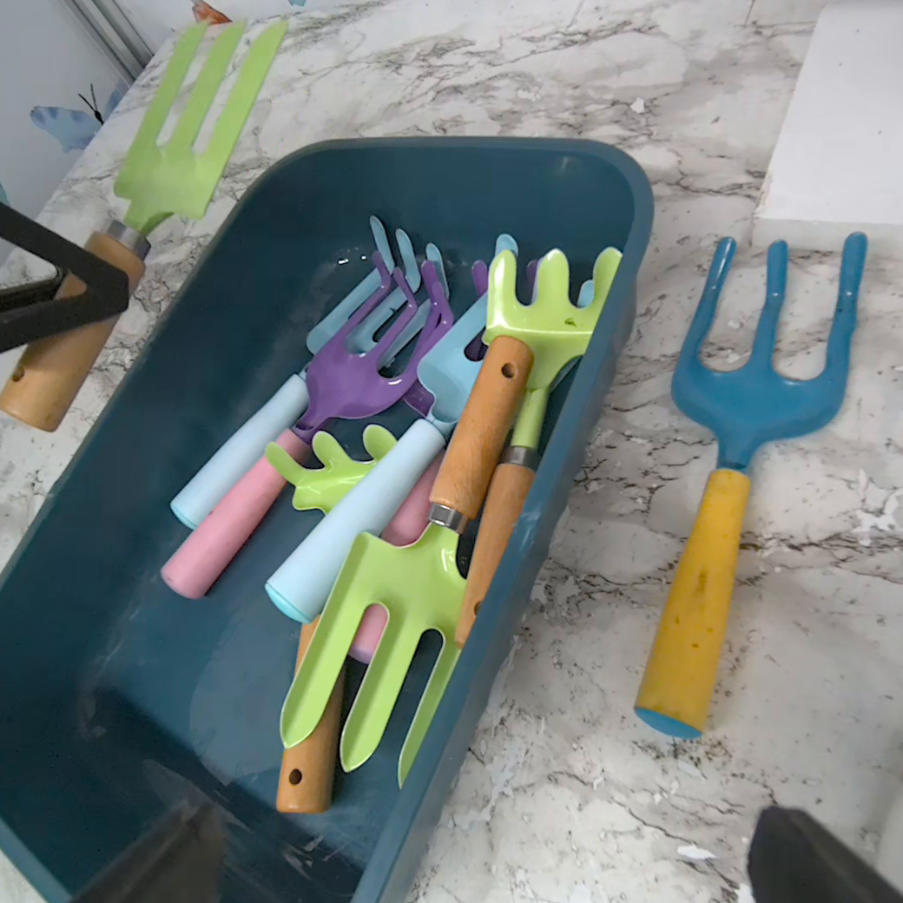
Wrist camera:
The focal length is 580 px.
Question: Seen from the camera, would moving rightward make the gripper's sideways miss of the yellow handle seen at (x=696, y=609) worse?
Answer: No.

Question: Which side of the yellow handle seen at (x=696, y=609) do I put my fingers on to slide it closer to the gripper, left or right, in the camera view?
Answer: Right.

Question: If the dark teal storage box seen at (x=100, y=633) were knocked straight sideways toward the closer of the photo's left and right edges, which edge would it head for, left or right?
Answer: Left.

